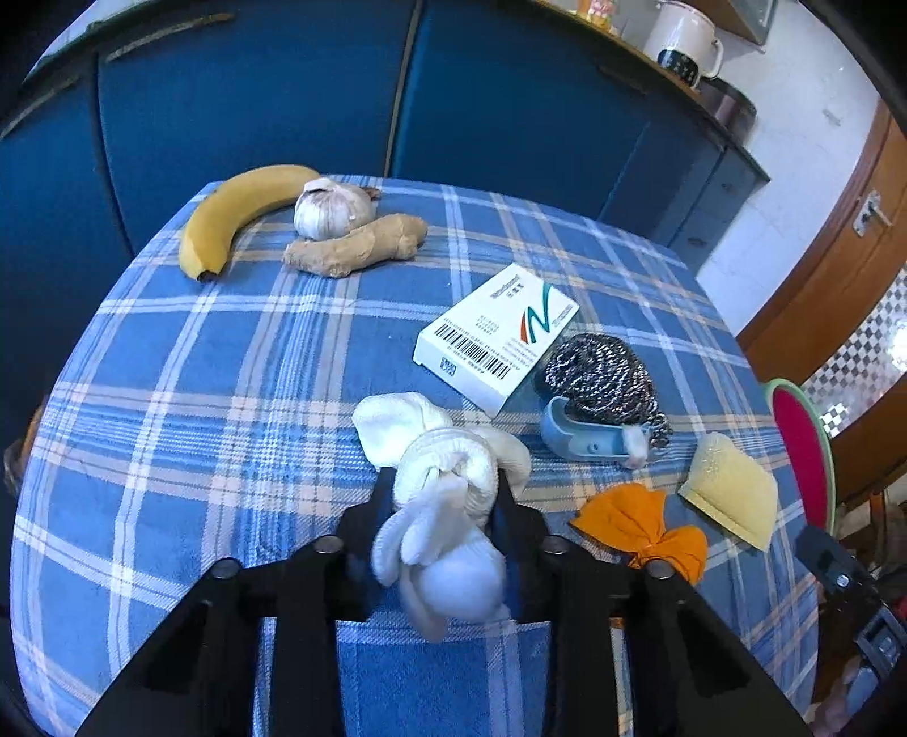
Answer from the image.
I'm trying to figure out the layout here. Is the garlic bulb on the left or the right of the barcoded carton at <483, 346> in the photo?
left
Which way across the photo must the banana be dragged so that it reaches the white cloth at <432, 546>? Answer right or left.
right
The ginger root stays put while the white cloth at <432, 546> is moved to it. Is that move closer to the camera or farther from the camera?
farther
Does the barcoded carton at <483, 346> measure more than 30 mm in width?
yep
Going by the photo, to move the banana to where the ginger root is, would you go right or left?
right
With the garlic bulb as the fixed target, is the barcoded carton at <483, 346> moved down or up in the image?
up
